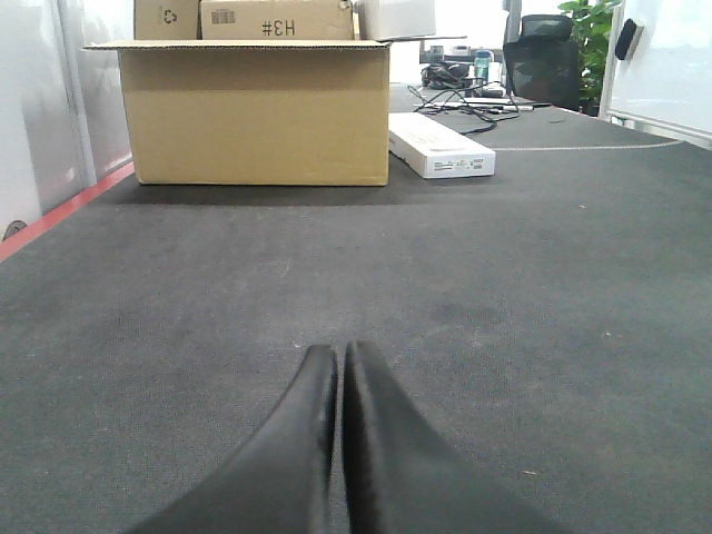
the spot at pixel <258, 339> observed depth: 48.4 cm
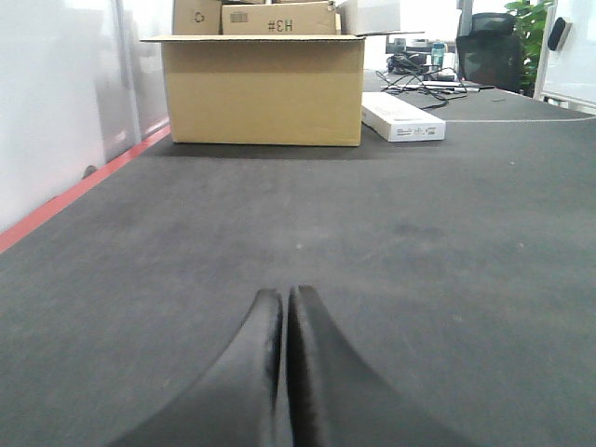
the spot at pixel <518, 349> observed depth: 38.7 cm
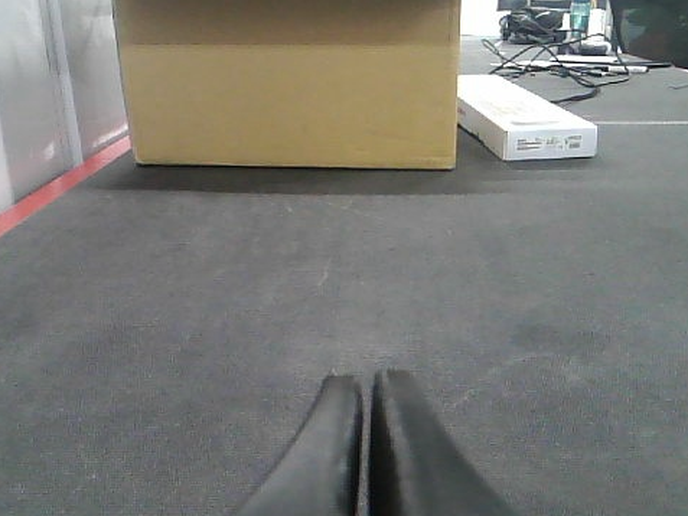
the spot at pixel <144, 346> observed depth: 52.2 cm
